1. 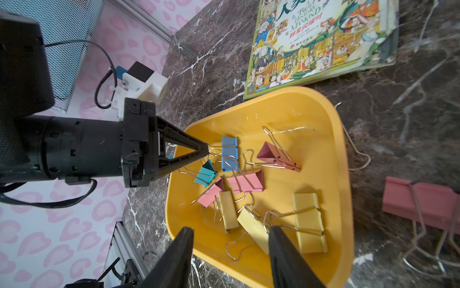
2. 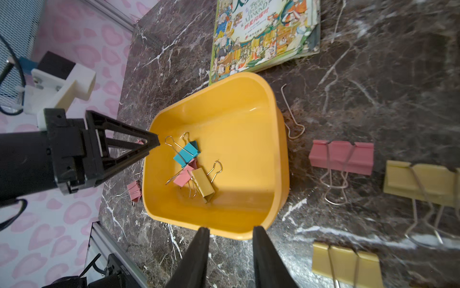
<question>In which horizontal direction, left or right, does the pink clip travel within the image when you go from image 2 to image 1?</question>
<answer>Left.</answer>
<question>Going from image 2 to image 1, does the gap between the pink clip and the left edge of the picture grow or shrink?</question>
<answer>Shrink.</answer>
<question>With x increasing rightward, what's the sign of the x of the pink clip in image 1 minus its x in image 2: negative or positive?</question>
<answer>Negative.</answer>
